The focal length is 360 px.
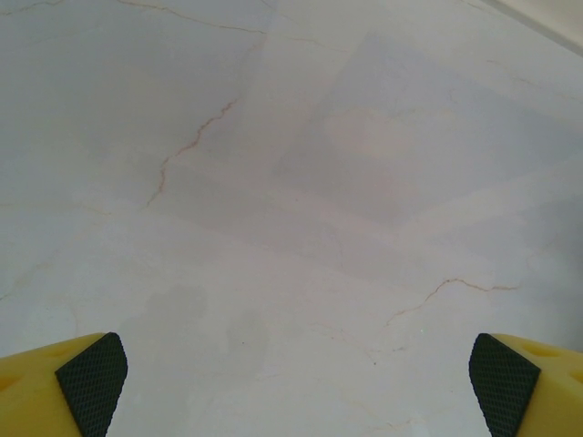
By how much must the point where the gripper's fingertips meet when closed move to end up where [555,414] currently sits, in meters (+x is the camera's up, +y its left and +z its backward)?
(-0.001, -0.047, 0.028)

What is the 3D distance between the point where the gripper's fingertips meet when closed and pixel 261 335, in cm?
13.8

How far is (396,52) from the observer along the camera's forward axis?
312 mm

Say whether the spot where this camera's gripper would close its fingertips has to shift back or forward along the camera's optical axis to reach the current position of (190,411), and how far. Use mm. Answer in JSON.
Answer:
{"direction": "forward", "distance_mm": 109}

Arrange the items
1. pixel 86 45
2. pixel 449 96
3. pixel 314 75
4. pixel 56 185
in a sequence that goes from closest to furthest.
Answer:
pixel 56 185 < pixel 86 45 < pixel 314 75 < pixel 449 96

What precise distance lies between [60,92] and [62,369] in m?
0.211

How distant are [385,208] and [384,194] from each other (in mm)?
11

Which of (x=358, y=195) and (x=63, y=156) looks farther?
(x=358, y=195)

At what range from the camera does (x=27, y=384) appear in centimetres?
6.5

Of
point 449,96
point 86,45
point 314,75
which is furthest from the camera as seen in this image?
point 449,96

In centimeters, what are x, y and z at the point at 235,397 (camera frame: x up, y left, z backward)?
(-10.7, 3.4, -21.1)

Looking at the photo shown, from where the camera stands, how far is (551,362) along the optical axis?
0.072m

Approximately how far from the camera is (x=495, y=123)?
0.327m

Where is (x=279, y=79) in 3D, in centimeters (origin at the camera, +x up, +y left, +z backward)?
(10.5, 1.0, -27.0)

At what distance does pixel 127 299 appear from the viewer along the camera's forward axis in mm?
206

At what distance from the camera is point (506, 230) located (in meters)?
0.302

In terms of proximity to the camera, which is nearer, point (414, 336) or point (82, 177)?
point (82, 177)

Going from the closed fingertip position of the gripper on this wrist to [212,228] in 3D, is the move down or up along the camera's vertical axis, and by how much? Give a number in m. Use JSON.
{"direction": "up", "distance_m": 0.028}

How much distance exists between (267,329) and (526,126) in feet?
1.010

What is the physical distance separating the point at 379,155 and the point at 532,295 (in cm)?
17.4

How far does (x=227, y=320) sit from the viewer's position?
220mm

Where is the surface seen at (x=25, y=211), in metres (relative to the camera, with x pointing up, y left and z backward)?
(0.004, 0.151, -0.202)

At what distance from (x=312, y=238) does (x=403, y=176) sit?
94mm

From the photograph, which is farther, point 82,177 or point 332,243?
point 332,243

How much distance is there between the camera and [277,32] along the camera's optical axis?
0.917 ft

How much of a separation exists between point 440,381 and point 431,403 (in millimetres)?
16

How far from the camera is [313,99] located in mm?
275
